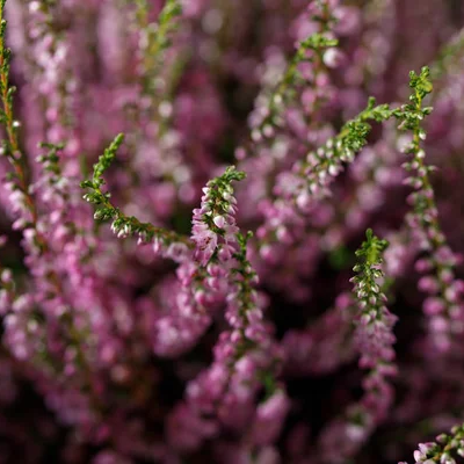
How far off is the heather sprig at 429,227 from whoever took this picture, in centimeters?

Close to 26.7 cm.

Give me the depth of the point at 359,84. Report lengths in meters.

Looks like 0.358 m.

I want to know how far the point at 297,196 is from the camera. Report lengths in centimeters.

It's about 26.3 cm away.

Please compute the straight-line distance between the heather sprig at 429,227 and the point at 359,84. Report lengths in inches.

Roughly 4.1 in.

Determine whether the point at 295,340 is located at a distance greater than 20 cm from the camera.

yes

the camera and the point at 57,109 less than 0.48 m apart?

yes

